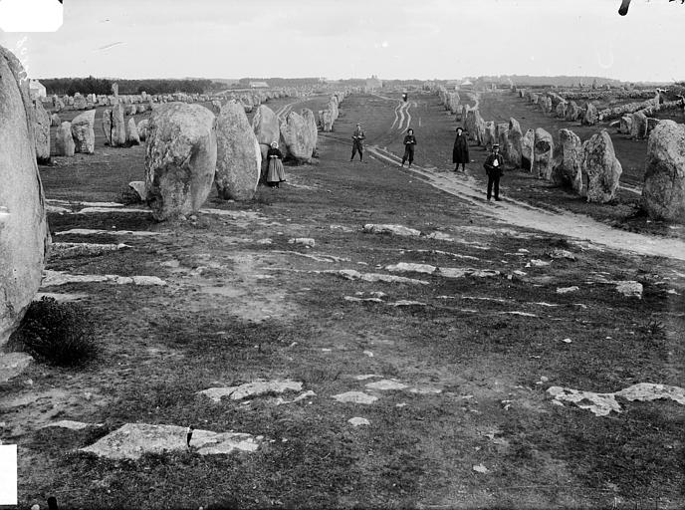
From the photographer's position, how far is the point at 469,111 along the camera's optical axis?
140 feet

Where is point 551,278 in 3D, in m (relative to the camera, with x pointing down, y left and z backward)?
(0.45, -4.02, -12.73)

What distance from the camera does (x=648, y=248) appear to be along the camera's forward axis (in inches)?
627

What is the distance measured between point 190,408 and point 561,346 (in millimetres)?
5026

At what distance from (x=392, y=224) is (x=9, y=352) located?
1081 centimetres

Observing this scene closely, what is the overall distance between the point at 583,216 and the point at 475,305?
10.9m

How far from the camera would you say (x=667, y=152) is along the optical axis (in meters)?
18.3

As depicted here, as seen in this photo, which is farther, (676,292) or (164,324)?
(676,292)

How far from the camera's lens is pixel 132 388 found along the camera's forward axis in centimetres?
709

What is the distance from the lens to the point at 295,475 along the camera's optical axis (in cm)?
559

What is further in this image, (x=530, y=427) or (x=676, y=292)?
(x=676, y=292)

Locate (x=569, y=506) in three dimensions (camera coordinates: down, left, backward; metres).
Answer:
(2.04, -1.84, -5.36)

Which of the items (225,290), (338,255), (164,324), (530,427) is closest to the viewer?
(530,427)

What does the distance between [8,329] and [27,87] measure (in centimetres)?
315

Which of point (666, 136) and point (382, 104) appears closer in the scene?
point (666, 136)

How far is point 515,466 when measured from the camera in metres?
5.93

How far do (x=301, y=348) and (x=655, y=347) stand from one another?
4.83 metres

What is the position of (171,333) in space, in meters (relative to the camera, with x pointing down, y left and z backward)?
(1.04, 2.27, -8.77)

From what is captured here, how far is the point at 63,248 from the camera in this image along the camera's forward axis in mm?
12320

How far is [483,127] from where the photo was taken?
39.3 meters

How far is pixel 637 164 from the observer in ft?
96.8

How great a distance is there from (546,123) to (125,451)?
48.1 meters

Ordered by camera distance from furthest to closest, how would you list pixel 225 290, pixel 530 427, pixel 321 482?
pixel 225 290
pixel 530 427
pixel 321 482
